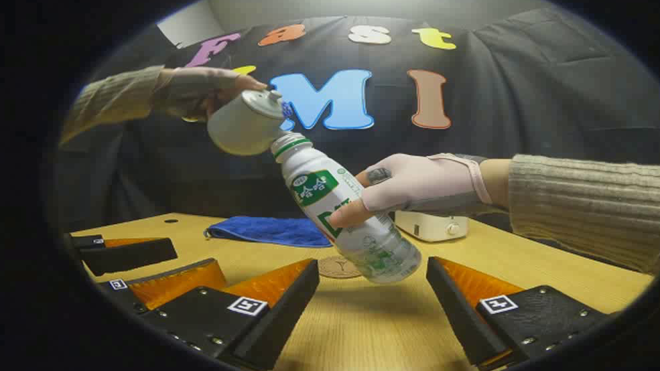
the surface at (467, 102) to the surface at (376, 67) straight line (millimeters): 381
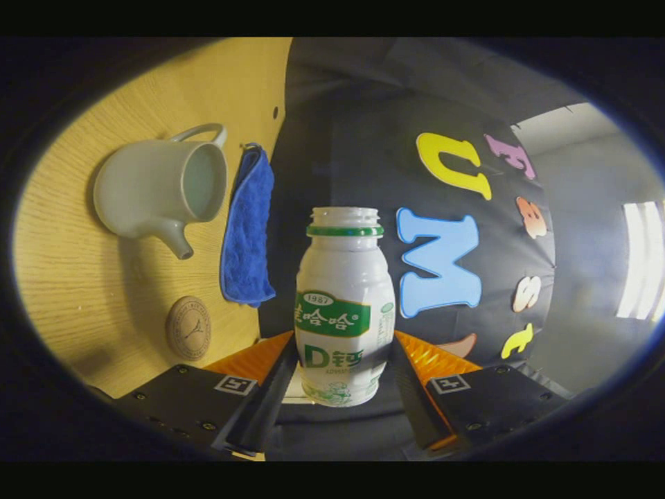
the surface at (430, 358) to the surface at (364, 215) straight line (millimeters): 96
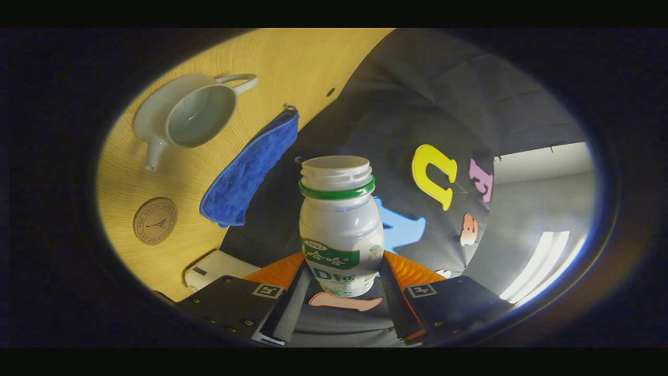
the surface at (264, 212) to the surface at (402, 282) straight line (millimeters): 434
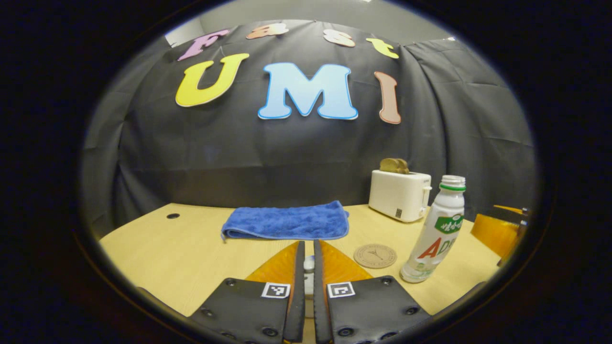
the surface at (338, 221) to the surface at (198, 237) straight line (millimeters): 401
